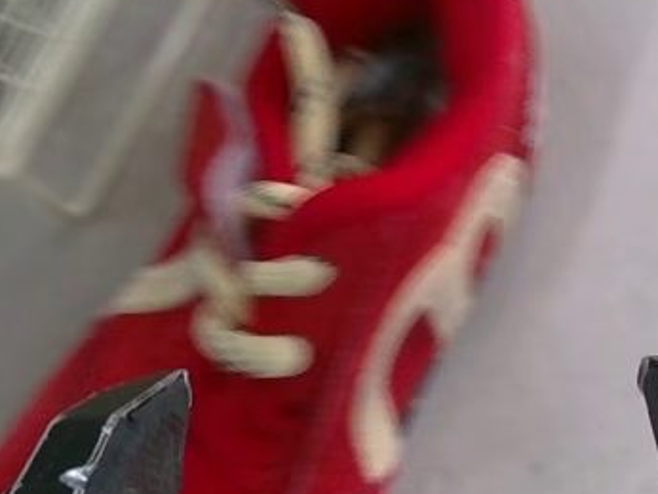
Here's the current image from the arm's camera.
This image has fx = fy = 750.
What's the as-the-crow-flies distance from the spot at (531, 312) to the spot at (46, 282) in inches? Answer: ~4.3 inches
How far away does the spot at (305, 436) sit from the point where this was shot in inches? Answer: ~4.7 inches
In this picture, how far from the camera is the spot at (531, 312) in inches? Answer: ~6.0 inches
